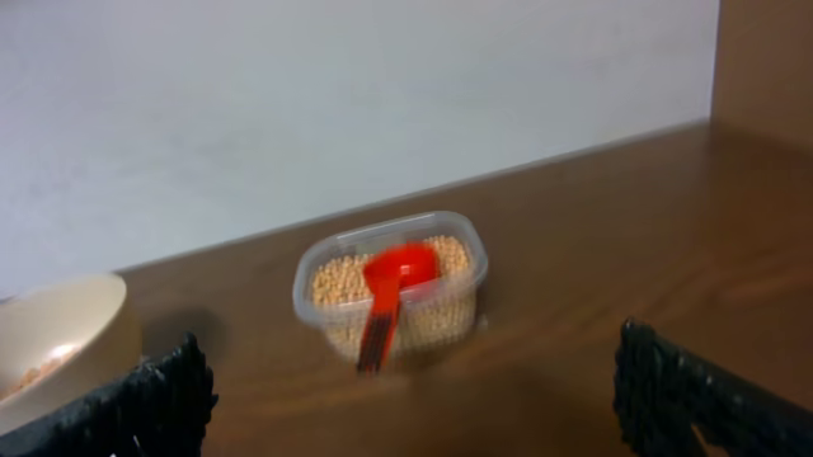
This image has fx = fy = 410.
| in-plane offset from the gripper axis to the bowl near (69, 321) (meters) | 0.304 left / 0.161 down |
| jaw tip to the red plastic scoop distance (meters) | 0.258 |
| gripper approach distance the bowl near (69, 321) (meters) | 0.226 |
